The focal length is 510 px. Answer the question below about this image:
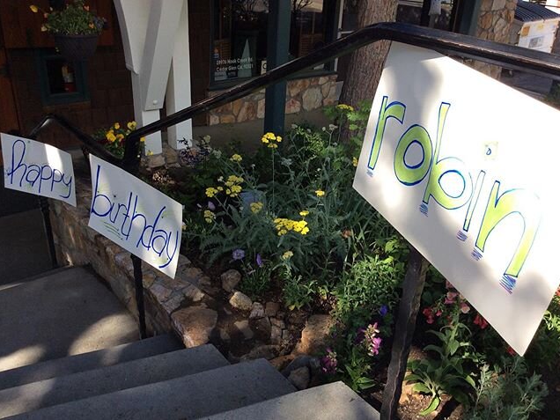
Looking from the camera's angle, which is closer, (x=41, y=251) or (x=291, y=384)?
(x=291, y=384)

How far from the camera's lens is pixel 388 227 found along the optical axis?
289 centimetres

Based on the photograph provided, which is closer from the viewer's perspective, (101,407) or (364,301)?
(101,407)

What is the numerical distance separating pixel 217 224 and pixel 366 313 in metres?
1.22

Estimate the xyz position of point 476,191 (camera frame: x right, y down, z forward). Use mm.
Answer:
(395, -37, 1030)

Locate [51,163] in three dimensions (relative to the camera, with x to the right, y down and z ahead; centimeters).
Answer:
(-136, -28, 306)

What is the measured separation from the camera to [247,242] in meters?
2.80

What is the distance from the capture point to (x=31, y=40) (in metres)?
4.85

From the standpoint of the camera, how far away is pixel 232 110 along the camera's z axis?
646cm

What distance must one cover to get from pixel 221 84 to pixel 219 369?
16.1ft

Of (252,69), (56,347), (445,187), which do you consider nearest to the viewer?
(445,187)

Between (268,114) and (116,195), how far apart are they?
218 cm

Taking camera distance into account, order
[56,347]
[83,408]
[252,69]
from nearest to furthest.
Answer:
[83,408] < [56,347] < [252,69]

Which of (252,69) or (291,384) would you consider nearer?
(291,384)

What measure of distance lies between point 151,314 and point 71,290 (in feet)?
2.85

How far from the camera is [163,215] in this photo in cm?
213

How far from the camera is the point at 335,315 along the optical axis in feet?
7.75

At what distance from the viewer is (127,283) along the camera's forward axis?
122 inches

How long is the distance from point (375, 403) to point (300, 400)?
0.40 meters

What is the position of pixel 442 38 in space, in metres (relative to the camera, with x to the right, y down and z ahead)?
(0.34, -0.36, 1.09)

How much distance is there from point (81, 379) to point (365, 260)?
55.5 inches

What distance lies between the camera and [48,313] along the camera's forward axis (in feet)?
10.4

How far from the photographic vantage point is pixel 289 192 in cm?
338
